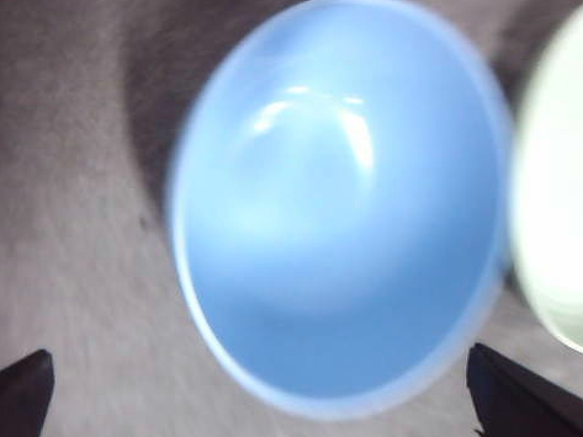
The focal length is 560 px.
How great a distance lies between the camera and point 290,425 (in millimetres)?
252

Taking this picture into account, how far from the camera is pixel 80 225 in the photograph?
197 millimetres

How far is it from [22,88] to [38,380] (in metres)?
0.111

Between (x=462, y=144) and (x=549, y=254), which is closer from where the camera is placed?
(x=462, y=144)

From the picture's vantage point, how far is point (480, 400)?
0.116 meters

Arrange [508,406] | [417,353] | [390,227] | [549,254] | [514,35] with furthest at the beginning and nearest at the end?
[549,254], [514,35], [390,227], [417,353], [508,406]

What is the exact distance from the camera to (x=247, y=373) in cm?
17.6

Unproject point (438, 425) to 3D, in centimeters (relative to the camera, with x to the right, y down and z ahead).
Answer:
(7.7, 11.0, 29.9)

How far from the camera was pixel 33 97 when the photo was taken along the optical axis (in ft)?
0.609

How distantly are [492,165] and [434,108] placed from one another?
0.032 meters

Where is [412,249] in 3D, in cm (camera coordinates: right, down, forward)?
(5.1, 1.3, 24.1)

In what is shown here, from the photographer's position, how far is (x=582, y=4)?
0.312 m

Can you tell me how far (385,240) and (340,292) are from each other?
1.19 inches

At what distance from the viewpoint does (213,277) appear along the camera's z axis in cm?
20.5

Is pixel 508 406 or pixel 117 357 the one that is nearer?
pixel 508 406

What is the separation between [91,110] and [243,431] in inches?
5.79

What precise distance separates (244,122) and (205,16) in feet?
0.140

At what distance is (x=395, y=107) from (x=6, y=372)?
175 mm

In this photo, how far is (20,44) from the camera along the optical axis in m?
0.182

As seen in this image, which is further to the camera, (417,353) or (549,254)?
(549,254)

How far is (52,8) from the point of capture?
18.6cm

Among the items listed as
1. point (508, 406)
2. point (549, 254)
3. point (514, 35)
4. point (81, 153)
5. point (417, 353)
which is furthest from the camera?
point (549, 254)

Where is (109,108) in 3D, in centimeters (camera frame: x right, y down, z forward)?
(-6.5, -3.9, 19.8)
